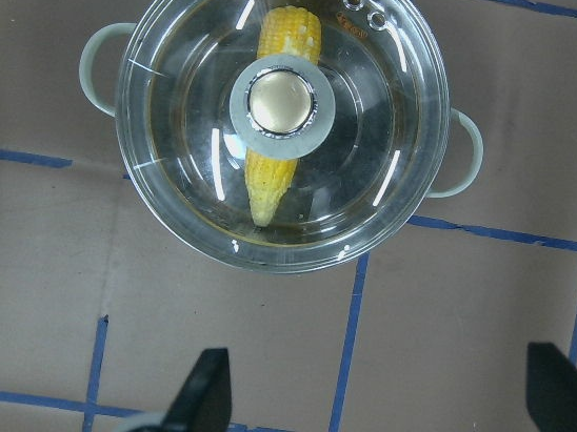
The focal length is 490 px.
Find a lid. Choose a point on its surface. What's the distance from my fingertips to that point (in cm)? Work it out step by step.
Where the fingertips would meet: at (375, 355), depth ≈ 16.0 cm
Lid: at (284, 96), depth ≈ 29.5 cm
Forward = object depth - fingertip depth = 29.5 - 16.0 = 13.5 cm
Right of the fingertips ≈ -4.4 cm
Down from the fingertips ≈ -10.8 cm
Total distance = √(forward² + right² + down²) = √(13.5² + (-4.4)² + (-10.8)²) = 17.8 cm
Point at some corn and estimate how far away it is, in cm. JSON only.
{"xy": [291, 29], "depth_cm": 39.3}
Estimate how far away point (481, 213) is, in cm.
50.4
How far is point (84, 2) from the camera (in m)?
0.476
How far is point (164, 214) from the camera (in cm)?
36.2
